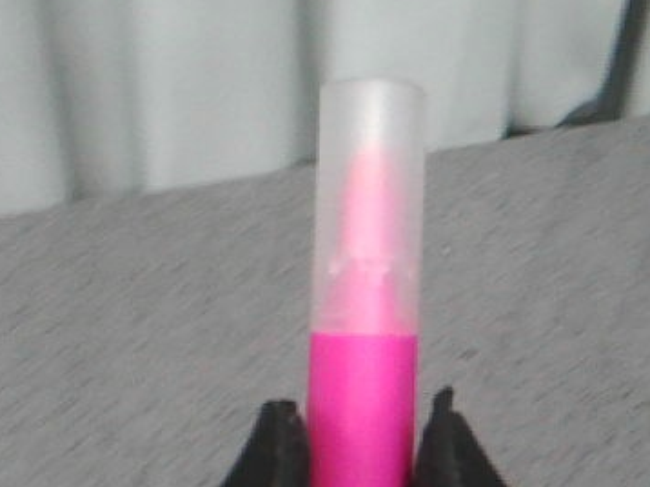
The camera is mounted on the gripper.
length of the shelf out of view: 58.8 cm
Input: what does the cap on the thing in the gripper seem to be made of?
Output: it looks like frosted, see-through plastic.
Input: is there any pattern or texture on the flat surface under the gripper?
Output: yes, it has faint diagonal streaks and flecks all over it.
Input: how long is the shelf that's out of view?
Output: 58.8 cm
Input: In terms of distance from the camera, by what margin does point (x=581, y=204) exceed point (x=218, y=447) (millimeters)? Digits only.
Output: 153
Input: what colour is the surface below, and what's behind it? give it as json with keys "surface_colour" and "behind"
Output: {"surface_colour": "grey", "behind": "pale hanging folds, like a curtain"}
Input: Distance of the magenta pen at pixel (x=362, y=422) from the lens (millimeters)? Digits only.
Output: 108
